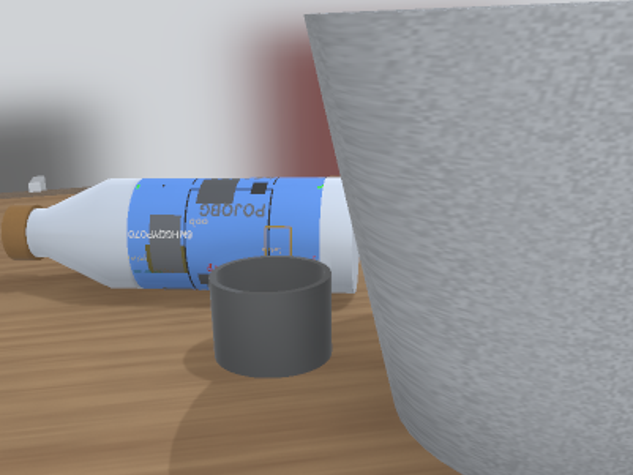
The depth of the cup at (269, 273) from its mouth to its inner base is 30 mm.
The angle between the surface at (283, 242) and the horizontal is 81 deg.
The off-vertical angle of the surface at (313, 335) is 0 deg.
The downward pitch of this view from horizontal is 16 deg.
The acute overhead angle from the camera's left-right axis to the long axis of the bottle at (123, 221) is 7 deg.
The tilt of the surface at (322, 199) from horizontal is 37 deg.
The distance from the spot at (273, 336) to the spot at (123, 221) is 120 mm.
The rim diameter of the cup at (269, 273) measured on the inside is 45 mm.
